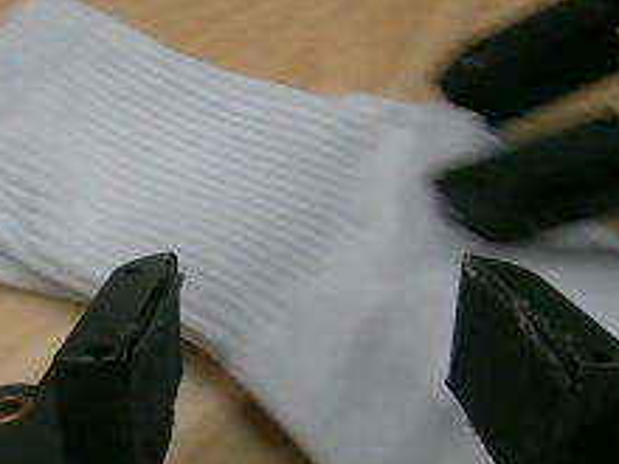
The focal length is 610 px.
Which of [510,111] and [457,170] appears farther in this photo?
[510,111]

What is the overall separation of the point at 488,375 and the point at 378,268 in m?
0.049

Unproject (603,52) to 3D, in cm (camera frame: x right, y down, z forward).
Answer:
(6.6, -4.0, 14.6)

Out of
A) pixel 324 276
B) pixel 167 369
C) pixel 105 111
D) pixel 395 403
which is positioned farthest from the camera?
pixel 105 111

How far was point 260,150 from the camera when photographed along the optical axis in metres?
0.154

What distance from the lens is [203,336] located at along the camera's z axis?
12.5cm

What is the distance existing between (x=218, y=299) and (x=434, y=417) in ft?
0.161

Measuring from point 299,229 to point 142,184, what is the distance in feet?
0.131

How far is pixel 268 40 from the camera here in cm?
18.5

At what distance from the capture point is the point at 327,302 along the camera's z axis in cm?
13.1

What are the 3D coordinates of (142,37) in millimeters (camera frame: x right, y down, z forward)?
(-47, -54, 171)

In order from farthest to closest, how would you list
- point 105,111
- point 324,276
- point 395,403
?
point 105,111 > point 324,276 > point 395,403

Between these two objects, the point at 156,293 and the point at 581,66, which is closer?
the point at 156,293

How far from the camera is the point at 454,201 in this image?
0.454ft

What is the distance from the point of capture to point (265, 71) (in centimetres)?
17.7

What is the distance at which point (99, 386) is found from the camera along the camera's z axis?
0.065 m

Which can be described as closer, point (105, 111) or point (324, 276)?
point (324, 276)

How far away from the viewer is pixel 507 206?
13.0cm

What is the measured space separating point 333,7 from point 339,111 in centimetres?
5.2

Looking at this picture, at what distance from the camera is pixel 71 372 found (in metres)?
0.065

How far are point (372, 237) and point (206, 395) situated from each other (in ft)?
0.168

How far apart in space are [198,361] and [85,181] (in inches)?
2.08

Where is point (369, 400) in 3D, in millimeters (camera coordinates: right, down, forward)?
(12, 33, 118)
